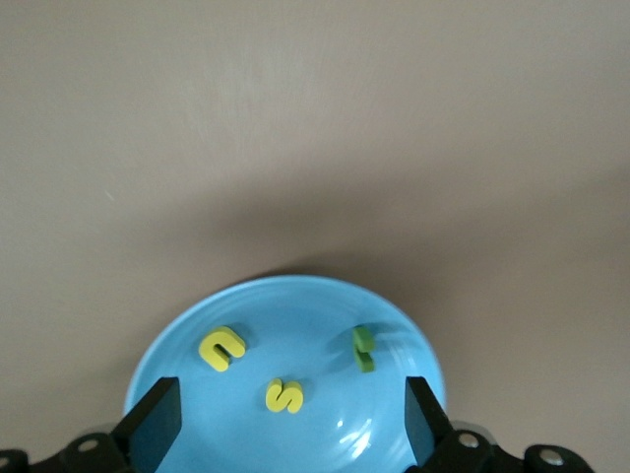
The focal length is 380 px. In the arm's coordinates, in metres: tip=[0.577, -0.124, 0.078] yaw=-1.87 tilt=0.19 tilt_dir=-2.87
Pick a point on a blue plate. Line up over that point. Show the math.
Blue plate: pixel (293, 320)
Where the gripper would land: (288, 311)
Gap right in the image ~ 0.003 m
Gap up in the image ~ -0.007 m
Image right, in the arm's axes = (cos(yaw), sin(yaw)) = (cos(-1.87), sin(-1.87)) = (-0.295, -0.956)
Image up, in the arm's axes = (-sin(yaw), cos(yaw)) = (0.956, -0.295)
Move = gap right * image right + gap up * image up = 0.003 * (-0.295, -0.956) + (-0.007) * (0.956, -0.295) = (-0.008, -0.001) m
Goal = tip + move = (0.577, -0.124) + (-0.008, -0.001) = (0.569, -0.125) m
Distance to move = sqrt((-0.008)**2 + (-0.001)**2) = 0.008 m
Lined up before moving (within 0.02 m)? 0.008 < 0.02, so yes
